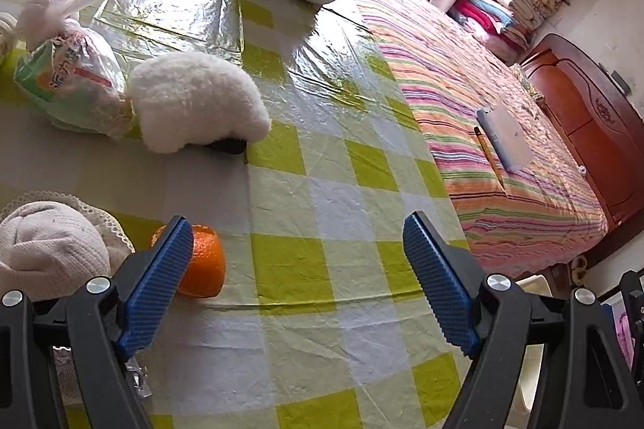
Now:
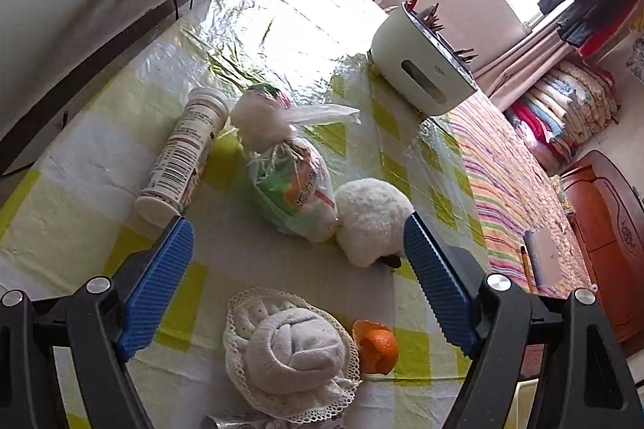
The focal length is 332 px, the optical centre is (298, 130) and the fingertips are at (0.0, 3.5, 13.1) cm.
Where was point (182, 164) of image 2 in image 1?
out of view
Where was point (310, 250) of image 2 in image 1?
[117, 148]
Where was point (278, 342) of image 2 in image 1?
[1, 236]
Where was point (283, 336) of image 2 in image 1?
[7, 228]
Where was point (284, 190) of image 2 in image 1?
[36, 75]
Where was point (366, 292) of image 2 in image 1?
[197, 190]
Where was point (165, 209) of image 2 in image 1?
out of view
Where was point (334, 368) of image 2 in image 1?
[66, 272]
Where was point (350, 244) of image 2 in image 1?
[142, 127]
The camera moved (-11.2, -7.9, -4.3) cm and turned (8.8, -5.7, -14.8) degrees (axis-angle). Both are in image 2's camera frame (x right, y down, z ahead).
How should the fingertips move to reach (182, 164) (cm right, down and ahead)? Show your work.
In image 1: out of view, so can't triangulate
Estimated depth ≈ 17.9 cm
Right of the camera ≈ -6.6 cm
Down from the camera ≈ 2.0 cm
From the fingertips = (right, down, depth) - fingertips = (-6.6, 2.0, 17.9) - (0.0, 3.5, 13.1) = (-6.6, -1.5, 4.8) cm
Would the fingertips close on that exact spot? no
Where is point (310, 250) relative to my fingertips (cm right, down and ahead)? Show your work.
In image 1: (117, 148)
Lens distortion: too large to triangulate
Estimated depth ≈ 24.0 cm
Right of the camera ≈ 0.9 cm
Down from the camera ≈ 9.1 cm
From the fingertips = (right, down, depth) - fingertips = (0.9, 9.1, 24.0) - (0.0, 3.5, 13.1) = (0.9, 5.6, 10.9) cm
Would the fingertips close on that exact spot? no
